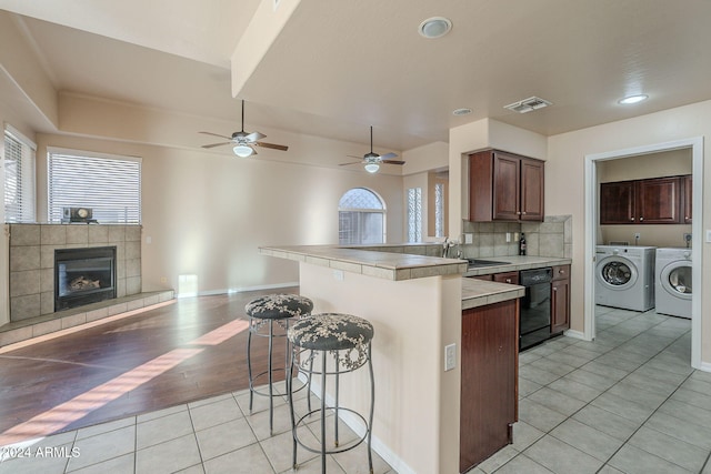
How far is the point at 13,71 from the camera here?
123 inches

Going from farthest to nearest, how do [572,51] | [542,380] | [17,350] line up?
[17,350]
[542,380]
[572,51]

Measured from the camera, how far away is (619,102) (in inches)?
114

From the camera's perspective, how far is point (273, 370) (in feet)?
8.68

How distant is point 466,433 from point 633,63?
8.69ft

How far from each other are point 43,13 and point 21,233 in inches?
124

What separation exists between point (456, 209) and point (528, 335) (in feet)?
5.05

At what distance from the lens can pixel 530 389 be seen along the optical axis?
2.52 meters

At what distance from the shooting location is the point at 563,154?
151 inches

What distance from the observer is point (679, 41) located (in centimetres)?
194

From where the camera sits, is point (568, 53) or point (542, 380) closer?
point (568, 53)

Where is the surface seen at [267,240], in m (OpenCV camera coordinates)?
(-1.78, 0.07, 6.43)

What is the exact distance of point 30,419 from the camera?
212cm

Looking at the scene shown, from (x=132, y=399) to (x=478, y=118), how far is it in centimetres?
394

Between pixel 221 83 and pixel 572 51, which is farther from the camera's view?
pixel 221 83

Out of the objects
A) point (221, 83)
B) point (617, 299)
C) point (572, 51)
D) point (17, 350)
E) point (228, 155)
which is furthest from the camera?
point (228, 155)

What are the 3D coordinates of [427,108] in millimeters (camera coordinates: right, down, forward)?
(681, -1225, 3041)

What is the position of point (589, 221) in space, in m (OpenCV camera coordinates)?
(2.65, -0.18, 3.62)

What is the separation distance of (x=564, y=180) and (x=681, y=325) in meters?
2.47

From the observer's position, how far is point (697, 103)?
9.61ft

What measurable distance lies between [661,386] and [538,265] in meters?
1.33

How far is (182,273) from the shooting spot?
222 inches

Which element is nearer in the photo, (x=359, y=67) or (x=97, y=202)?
(x=359, y=67)
